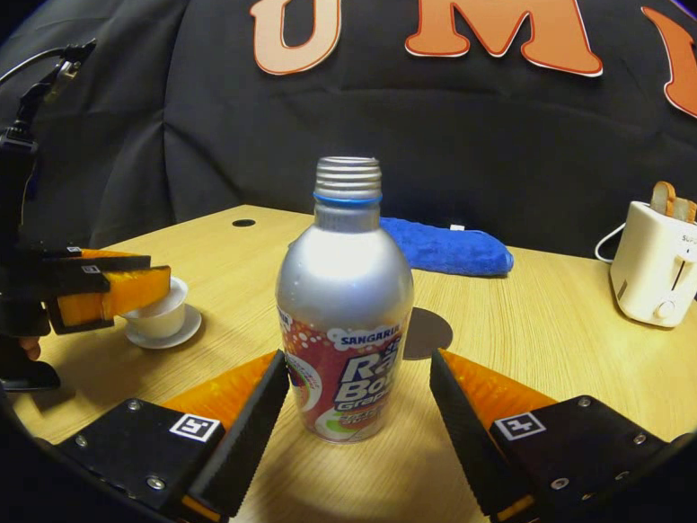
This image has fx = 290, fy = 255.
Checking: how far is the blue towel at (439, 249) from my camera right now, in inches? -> The range from the camera to the blue towel at (439, 249) is 15.3 inches.
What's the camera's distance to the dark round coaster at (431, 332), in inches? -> The distance between the lens and the dark round coaster at (431, 332) is 10.0 inches.
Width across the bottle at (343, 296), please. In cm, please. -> A gripper closing on the bottle at (343, 296) needs an opening of about 5.1 centimeters.
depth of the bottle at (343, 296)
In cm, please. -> The estimated depth of the bottle at (343, 296) from the camera is 9.1 centimeters.
